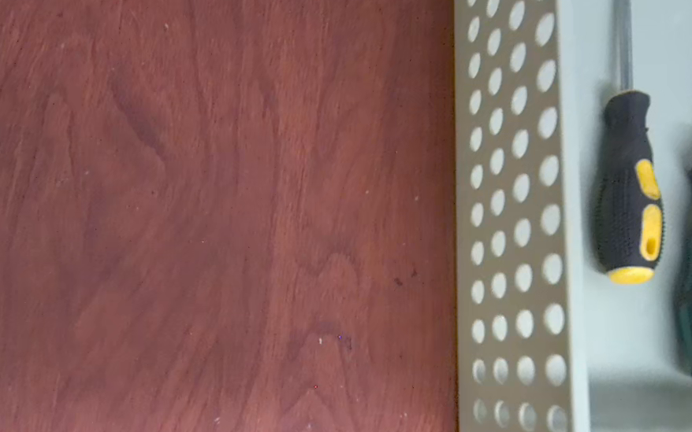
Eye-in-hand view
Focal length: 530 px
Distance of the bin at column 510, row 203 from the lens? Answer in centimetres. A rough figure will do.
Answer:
20
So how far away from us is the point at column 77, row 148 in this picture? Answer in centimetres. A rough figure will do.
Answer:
21
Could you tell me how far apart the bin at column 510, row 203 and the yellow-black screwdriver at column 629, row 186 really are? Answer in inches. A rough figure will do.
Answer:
3
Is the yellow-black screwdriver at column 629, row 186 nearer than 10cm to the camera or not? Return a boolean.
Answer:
false
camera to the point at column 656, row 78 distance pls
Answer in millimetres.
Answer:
299
